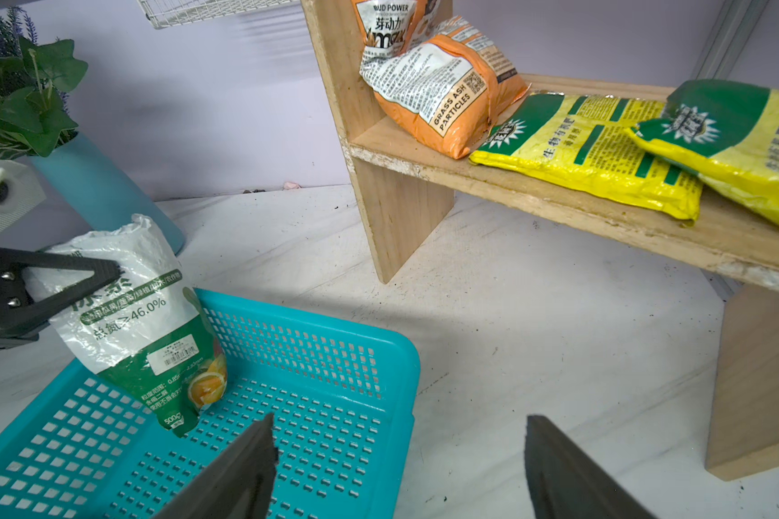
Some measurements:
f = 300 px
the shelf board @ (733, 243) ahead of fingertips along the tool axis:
3 in
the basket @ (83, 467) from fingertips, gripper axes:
13 in left, then 9 in down, then 5 in forward
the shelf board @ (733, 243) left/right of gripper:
right
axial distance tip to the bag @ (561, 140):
6 in
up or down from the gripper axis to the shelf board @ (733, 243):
up
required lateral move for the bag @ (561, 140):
right
